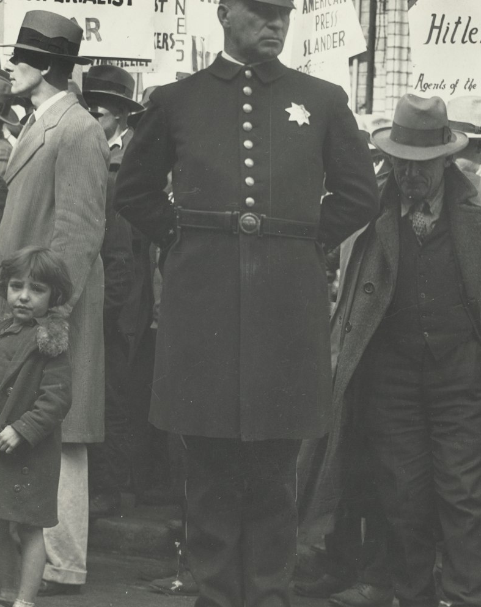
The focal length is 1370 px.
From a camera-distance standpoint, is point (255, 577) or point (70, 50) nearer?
point (255, 577)

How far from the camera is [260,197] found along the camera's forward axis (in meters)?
4.43

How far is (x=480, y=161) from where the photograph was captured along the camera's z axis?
20.7 feet

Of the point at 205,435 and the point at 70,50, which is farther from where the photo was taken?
the point at 70,50

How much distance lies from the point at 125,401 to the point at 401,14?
557cm

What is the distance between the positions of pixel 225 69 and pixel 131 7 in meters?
2.80

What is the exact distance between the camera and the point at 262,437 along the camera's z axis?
4381 millimetres

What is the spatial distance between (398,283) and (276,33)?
110 centimetres

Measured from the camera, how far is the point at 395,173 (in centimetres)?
511

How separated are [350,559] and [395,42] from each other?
21.0 ft

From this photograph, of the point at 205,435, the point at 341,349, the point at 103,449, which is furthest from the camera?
the point at 103,449

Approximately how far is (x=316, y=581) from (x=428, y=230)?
1.62m

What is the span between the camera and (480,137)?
240 inches

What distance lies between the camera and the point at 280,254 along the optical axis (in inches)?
176

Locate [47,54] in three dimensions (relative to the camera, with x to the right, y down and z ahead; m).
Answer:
(-0.77, -1.00, 5.51)

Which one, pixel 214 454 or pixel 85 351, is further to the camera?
pixel 85 351

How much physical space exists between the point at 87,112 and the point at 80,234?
1.87ft

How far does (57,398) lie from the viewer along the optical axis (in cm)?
477

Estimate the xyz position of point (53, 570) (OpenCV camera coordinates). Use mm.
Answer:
(-741, 1058, 5440)

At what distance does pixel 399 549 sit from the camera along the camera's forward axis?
5149 mm

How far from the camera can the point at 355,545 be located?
5603 mm

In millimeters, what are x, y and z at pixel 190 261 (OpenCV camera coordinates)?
(-164, -138, 4490)

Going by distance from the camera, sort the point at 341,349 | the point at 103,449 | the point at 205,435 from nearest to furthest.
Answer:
the point at 205,435 < the point at 341,349 < the point at 103,449
